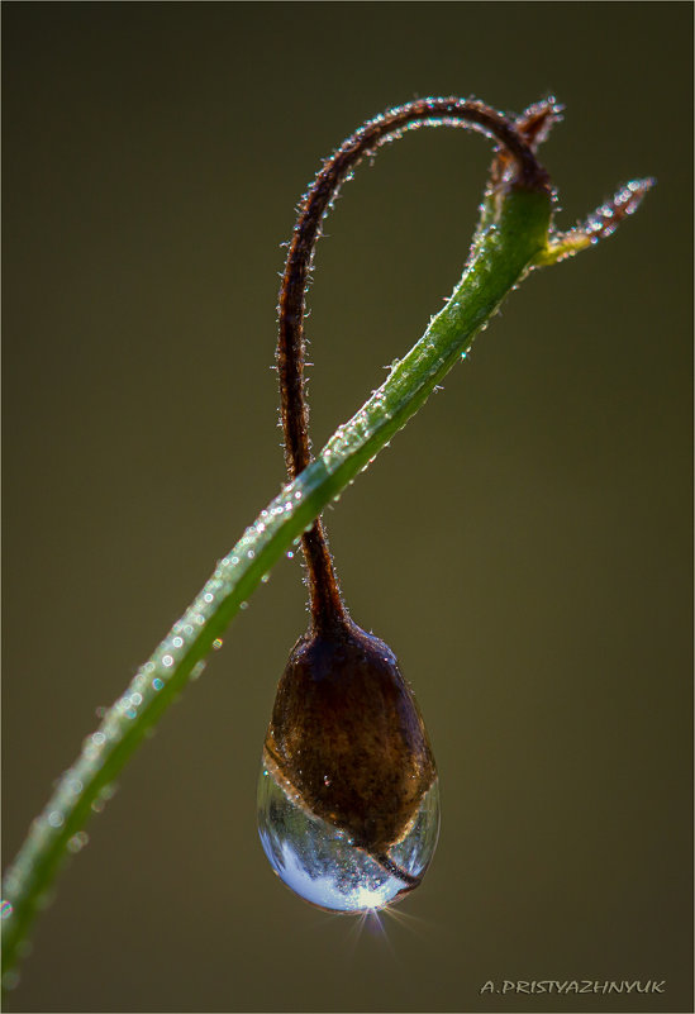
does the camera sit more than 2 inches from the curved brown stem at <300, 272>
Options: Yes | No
No
